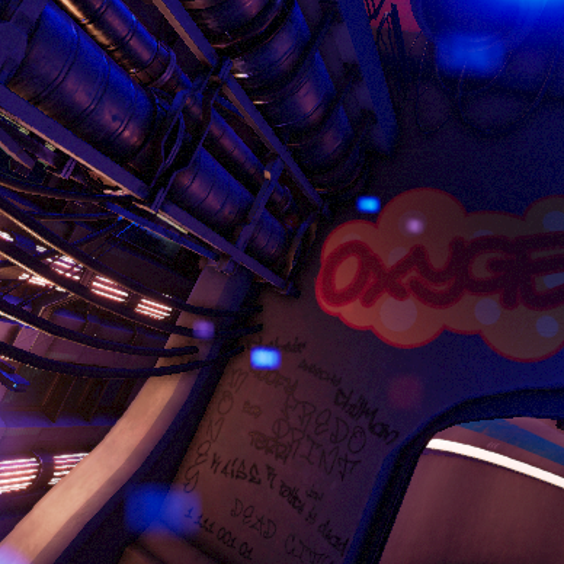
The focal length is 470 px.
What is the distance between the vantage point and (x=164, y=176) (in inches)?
273

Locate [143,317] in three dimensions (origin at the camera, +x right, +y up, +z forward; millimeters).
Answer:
(-2324, -594, 8229)

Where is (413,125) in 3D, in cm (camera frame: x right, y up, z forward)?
(352, 415, 1193)

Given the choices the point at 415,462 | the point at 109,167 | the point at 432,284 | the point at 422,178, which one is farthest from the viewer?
the point at 415,462

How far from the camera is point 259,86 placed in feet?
25.6

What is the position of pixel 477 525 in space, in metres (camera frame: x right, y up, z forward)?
(11.75, -14.49, 27.13)

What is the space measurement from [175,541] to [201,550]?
0.67 meters

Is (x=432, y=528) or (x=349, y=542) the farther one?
(x=432, y=528)

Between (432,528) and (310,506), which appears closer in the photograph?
(310,506)

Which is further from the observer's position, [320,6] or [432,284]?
[432,284]

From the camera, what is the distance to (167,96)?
7081mm

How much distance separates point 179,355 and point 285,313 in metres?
2.95

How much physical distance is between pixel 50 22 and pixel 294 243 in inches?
266

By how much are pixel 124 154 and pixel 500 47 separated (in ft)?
24.8

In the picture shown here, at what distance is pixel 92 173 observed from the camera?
6923 millimetres

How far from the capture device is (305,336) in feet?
38.0

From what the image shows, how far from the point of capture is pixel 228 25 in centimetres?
661

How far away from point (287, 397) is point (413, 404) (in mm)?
3029

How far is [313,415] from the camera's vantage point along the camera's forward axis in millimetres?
11006

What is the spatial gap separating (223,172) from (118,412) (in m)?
9.73

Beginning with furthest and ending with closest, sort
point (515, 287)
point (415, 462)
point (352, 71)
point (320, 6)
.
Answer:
point (415, 462) > point (515, 287) > point (352, 71) > point (320, 6)

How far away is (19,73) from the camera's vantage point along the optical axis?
5.08m

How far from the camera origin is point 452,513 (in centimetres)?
2470
